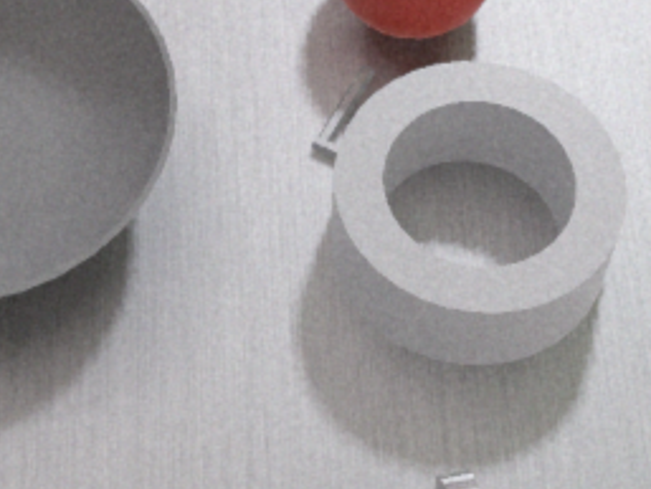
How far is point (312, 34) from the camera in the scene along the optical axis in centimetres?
83.7

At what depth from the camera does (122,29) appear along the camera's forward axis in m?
0.793

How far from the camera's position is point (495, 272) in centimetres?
73.0

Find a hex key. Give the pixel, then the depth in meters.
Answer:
(343,112), 0.811 meters

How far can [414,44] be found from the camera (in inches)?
32.92

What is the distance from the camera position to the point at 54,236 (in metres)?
0.773

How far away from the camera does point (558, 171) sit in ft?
2.534
